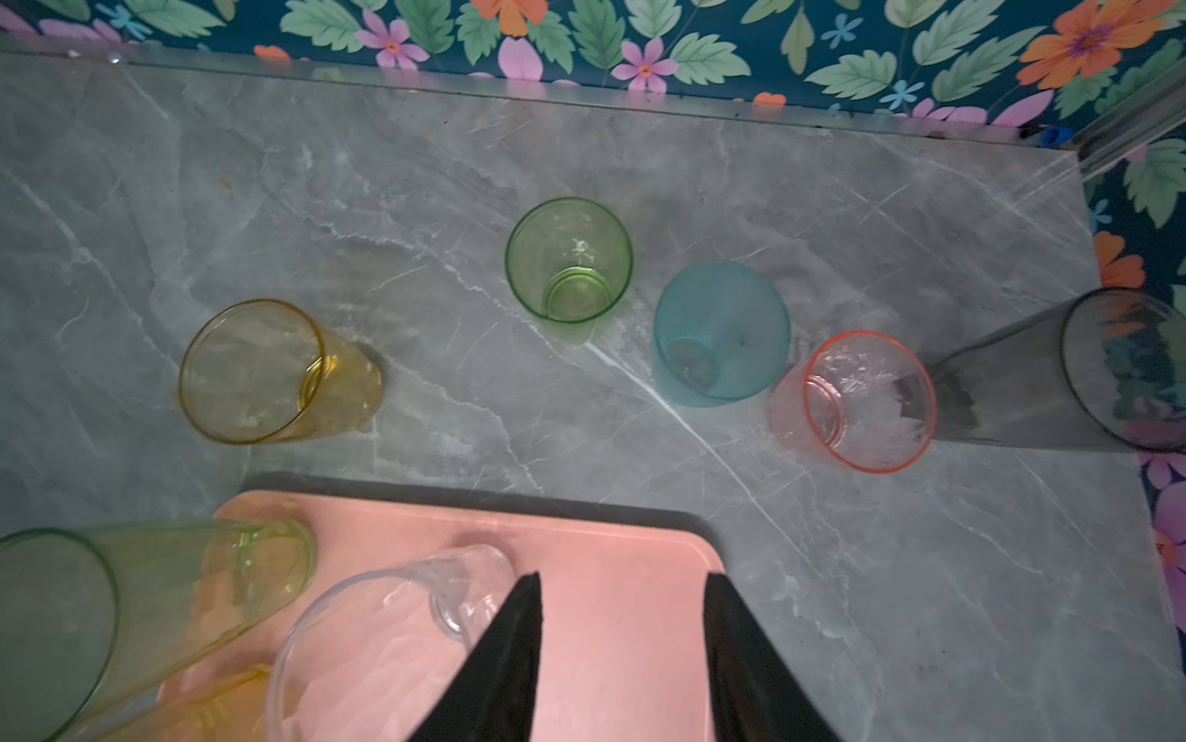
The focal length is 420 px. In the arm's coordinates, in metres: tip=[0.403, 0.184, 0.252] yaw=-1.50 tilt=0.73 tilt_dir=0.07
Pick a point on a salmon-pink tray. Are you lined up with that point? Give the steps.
Salmon-pink tray: at (623, 666)
Spot straight below the gripper: (614, 513)
Offset right in the image ~ 0.006 m
Offset up in the image ~ -0.098 m
Image right, in the arm's axes = (cos(yaw), sin(yaw)) = (cos(-1.50), sin(-1.50)) = (0.071, -0.997)
Image up, in the arm's axes = (-sin(yaw), cos(yaw)) = (0.997, 0.071)
Move = offset right * image right + offset up * image up = 0.006 * (0.071, -0.997) + (-0.098) * (0.997, 0.071) = (-0.097, -0.013) m
New position = tip + move = (0.403, 0.184) + (-0.097, -0.013) = (0.306, 0.171) m
Distance to move = sqrt((-0.097)**2 + (-0.013)**2) = 0.098 m
Lined up (within 0.02 m)? 0.098 >= 0.02, so no
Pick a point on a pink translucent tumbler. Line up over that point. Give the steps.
Pink translucent tumbler: at (850, 400)
Spot straight below the gripper: (614, 513)
Offset right in the image ~ 0.190 m
Offset up in the image ~ 0.082 m
Image right, in the arm's axes = (cos(yaw), sin(yaw)) = (cos(-1.50), sin(-1.50)) = (0.071, -0.997)
Image up, in the arm's axes = (-sin(yaw), cos(yaw)) = (0.997, 0.071)
Move = offset right * image right + offset up * image up = 0.190 * (0.071, -0.997) + 0.082 * (0.997, 0.071) = (0.095, -0.184) m
New position = tip + move = (0.403, 0.184) + (0.095, -0.184) = (0.498, 0.000) m
Distance to move = sqrt(0.095**2 + (-0.184)**2) = 0.207 m
Already lined up (within 0.02 m)? 0.207 >= 0.02, so no
